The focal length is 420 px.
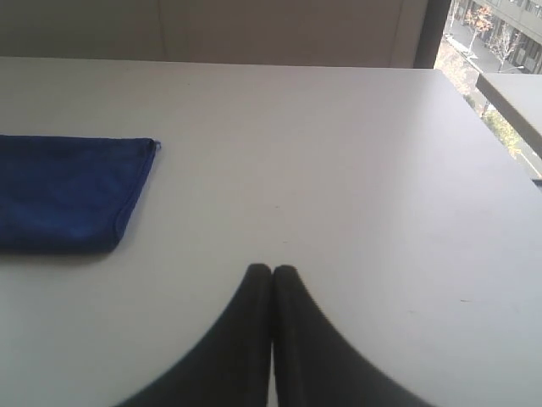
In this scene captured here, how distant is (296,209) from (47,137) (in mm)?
289

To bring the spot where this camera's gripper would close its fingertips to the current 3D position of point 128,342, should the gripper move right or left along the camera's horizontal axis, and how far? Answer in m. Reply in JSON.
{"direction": "left", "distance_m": 0.092}

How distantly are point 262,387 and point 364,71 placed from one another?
0.682 m

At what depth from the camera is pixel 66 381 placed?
0.250m

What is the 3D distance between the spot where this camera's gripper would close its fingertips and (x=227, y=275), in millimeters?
209

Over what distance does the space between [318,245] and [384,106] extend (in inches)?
11.96

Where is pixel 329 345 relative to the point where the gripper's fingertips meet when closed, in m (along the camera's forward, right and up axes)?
(-0.043, 0.011, 0.003)

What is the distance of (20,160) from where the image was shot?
43.6 centimetres

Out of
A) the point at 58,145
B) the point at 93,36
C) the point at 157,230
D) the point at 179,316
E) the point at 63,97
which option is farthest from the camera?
the point at 93,36

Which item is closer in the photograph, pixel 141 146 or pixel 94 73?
pixel 141 146

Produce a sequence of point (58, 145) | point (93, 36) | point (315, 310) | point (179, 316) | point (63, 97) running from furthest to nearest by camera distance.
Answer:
point (93, 36) → point (63, 97) → point (58, 145) → point (179, 316) → point (315, 310)

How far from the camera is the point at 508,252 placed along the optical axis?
1.162 feet

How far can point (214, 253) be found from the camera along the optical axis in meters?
0.343

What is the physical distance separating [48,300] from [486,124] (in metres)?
0.528

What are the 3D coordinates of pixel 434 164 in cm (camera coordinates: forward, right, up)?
(46.4, 18.3, 2.4)

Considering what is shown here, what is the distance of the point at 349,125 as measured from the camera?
0.535 m

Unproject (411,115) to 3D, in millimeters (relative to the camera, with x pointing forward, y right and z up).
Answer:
(561, 189, 94)

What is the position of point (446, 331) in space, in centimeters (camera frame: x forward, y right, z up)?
(28.8, 12.1, -10.0)

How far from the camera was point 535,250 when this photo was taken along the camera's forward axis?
0.357 m

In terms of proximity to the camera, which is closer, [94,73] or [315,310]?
[315,310]

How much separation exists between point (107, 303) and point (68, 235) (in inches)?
3.17

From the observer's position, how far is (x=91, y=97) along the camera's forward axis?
58.0 centimetres

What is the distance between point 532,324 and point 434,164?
0.206 m

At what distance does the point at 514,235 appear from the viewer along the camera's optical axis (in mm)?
373

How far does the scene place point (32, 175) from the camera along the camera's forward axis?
41.4cm

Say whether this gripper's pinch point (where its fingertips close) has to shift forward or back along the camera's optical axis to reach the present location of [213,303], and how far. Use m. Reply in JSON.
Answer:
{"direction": "forward", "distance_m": 0.181}

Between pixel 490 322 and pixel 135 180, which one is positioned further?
pixel 135 180
